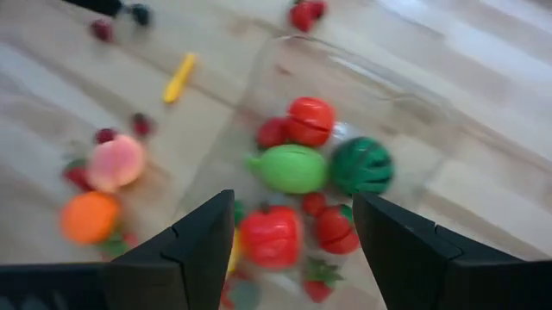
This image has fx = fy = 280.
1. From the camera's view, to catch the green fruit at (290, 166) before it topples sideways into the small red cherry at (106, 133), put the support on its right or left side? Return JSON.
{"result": "left"}
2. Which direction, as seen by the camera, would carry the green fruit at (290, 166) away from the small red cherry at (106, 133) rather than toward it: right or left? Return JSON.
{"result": "right"}
